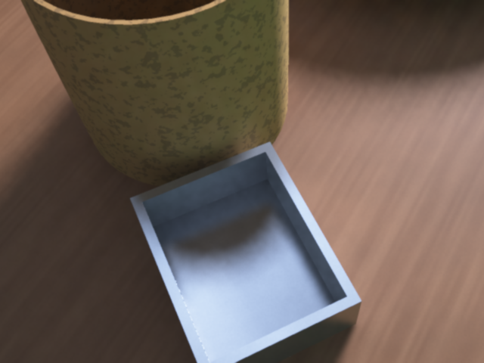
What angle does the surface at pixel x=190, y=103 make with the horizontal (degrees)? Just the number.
90

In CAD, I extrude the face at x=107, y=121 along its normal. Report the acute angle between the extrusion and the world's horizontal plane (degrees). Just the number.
1

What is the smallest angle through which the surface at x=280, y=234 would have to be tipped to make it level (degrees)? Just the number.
0

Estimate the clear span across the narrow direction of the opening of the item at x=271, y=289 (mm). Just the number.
59

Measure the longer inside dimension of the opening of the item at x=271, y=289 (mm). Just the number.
77

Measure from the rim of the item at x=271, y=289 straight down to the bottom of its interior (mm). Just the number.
24

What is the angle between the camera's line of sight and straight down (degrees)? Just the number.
32

